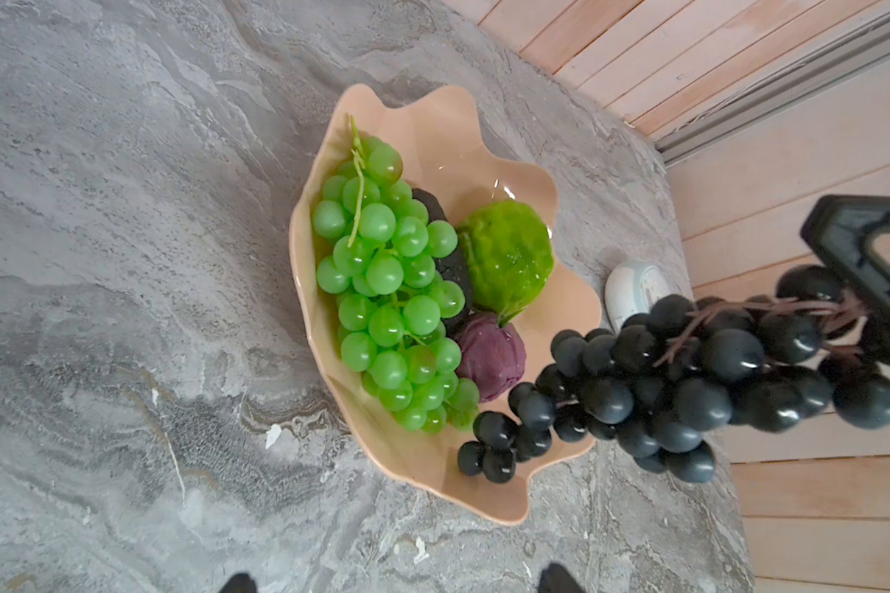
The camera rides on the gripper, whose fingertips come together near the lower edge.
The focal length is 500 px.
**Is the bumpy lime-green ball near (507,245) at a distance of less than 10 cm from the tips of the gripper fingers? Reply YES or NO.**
NO

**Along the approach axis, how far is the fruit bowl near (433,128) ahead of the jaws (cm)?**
Approx. 27.4 cm

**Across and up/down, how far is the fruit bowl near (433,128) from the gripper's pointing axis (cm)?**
2.2 cm to the right, 4.1 cm up

